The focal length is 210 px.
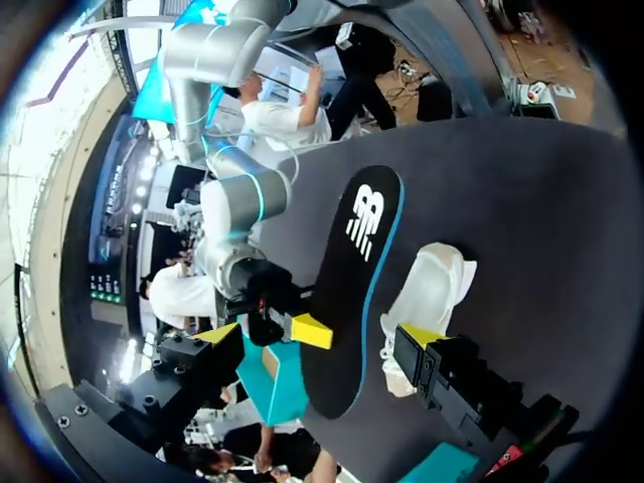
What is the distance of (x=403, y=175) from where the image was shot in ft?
1.44

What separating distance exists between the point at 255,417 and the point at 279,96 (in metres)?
4.60

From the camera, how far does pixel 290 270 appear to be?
0.77 meters

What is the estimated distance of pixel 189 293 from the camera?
1474 mm

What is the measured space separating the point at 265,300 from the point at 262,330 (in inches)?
2.52

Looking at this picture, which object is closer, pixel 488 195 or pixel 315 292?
pixel 315 292

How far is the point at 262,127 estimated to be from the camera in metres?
1.01

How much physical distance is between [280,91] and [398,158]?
7.648ft

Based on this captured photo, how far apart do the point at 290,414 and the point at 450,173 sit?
0.80m

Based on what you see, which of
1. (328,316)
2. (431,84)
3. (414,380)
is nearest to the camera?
(414,380)

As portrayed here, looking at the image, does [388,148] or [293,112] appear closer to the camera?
[388,148]

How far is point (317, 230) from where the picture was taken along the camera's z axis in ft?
2.19

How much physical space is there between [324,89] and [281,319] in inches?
57.56

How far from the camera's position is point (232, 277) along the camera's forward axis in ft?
0.94

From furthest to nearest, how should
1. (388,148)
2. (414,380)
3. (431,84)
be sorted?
(431,84), (388,148), (414,380)

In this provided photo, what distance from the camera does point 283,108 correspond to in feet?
3.25

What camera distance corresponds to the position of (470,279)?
0.29 meters

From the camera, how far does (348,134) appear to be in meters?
1.29

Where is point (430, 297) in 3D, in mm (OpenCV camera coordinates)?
(162, 75, 277)

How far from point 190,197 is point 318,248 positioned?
3.12 metres

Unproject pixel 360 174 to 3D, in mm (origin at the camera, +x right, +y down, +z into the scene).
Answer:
(36, -64, 179)

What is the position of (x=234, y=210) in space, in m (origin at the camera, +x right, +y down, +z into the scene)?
(-0.145, -0.061, 0.340)

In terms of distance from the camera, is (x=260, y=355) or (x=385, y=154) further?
(x=260, y=355)
